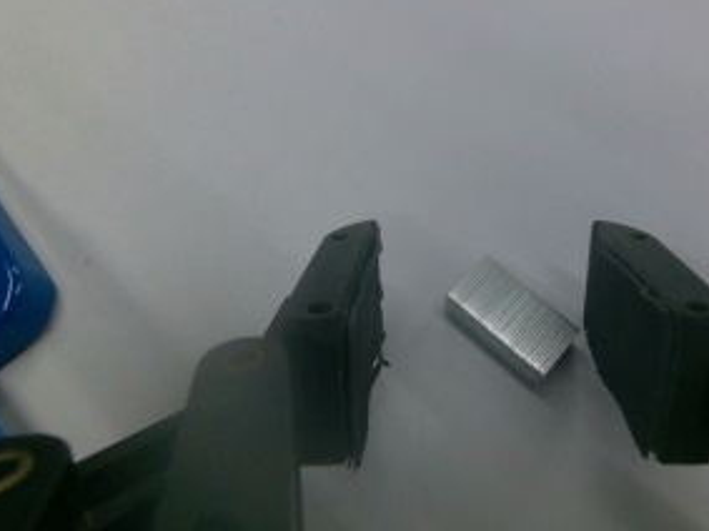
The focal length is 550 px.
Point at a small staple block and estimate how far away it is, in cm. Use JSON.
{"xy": [522, 329], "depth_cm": 10.7}
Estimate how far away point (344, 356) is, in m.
0.069
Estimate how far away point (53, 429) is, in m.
0.101
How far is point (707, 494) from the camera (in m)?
0.096
